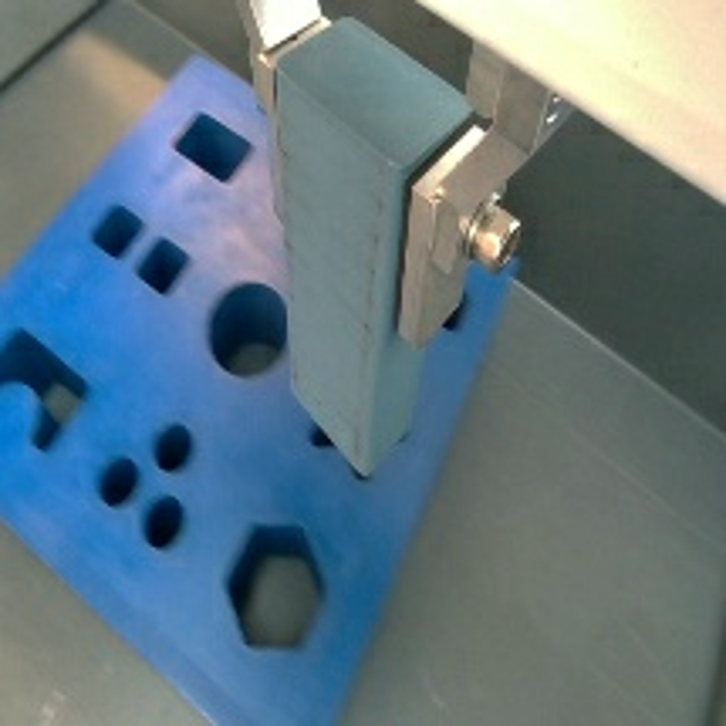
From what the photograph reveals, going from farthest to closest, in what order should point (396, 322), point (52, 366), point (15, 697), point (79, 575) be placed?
point (52, 366)
point (15, 697)
point (79, 575)
point (396, 322)

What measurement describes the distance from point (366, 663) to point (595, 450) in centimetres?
16.6

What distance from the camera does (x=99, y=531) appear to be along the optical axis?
227mm

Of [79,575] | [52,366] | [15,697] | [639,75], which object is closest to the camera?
[639,75]

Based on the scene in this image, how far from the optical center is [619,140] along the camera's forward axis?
29.2cm

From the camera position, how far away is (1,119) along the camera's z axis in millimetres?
368

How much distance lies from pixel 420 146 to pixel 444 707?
22.4 cm

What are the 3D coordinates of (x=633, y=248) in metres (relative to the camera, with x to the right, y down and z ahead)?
(0.158, -0.051, 0.313)

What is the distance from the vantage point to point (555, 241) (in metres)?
0.336

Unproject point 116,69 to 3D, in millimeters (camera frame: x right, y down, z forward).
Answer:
(-192, -172, 396)

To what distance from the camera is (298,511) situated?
240mm

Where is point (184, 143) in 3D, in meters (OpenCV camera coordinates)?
(-0.111, -0.102, 0.318)

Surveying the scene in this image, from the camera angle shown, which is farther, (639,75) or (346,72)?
(346,72)

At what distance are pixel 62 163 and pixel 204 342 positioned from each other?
0.190m

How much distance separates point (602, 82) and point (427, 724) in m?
0.248

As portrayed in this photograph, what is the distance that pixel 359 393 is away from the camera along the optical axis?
0.537 ft

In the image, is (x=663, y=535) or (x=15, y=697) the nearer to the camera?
(x=15, y=697)

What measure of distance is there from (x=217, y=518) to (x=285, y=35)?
0.163 meters

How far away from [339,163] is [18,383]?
21.0 cm

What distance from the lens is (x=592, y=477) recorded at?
0.315m

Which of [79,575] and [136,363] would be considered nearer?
[79,575]

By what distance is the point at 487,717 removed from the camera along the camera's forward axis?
264 mm

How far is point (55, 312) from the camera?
26.2cm
